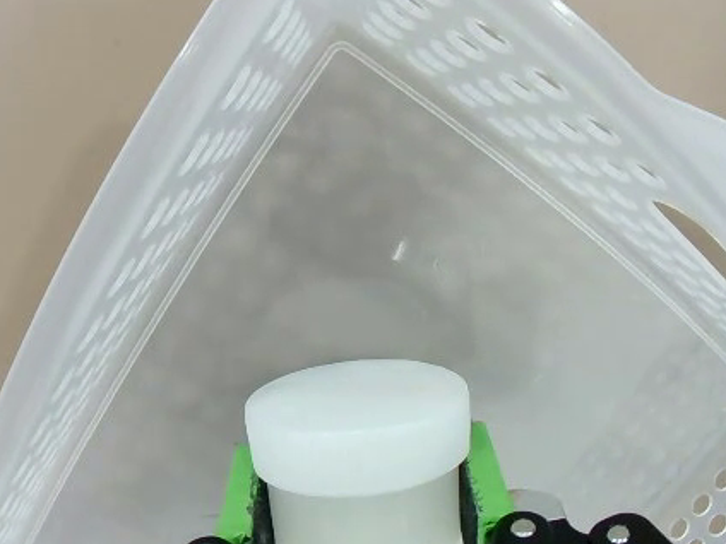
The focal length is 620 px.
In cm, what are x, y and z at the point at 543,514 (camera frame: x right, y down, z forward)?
(3.7, 4.8, 11.5)

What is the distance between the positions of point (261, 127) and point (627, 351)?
12.5 centimetres

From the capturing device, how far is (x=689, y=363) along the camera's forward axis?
0.181 metres

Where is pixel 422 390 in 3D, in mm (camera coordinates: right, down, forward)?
(13, 26, 134)

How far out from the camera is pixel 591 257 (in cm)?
16.8

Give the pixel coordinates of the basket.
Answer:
(132, 269)

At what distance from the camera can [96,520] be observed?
180 mm

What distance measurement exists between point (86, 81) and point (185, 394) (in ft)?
0.298

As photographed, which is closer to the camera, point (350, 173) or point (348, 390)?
point (348, 390)

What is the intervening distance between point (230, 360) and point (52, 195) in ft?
0.220

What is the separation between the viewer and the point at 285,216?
158 mm

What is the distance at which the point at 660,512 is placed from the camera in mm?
200

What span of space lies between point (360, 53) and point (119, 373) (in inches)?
4.27

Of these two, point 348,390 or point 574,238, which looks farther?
point 574,238

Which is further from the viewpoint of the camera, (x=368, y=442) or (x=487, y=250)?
(x=487, y=250)

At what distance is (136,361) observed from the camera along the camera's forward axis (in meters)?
0.166

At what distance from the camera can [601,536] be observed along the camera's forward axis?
0.098 metres

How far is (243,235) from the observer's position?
15.8 centimetres
